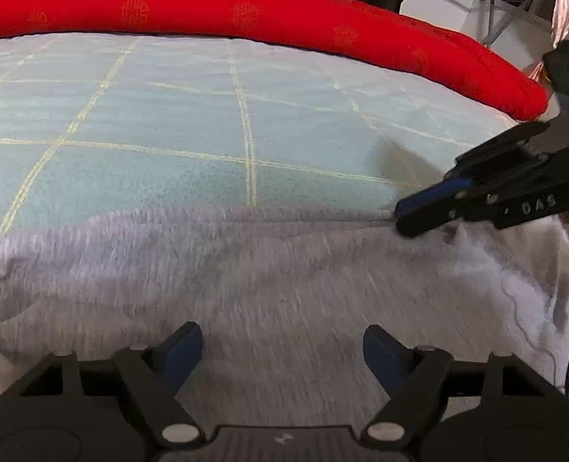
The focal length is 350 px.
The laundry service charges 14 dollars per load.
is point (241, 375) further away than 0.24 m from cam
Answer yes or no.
No.
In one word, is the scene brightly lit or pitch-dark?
Bright
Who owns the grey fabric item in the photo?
Can't tell from the photo
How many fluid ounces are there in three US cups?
Three US cups equal 24 US fluid ounces.
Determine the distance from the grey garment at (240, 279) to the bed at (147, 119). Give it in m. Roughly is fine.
0.20 m.
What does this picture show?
A grey piece of fabric lies on a pale blue-green surface with yellowish lines, with a black robotic gripper reaching in from the right and a padded red roll along the back.
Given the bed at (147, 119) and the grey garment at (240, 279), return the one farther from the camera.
The bed.
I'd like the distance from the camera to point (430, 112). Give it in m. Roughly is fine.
0.54 m.
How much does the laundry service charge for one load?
14 dollars
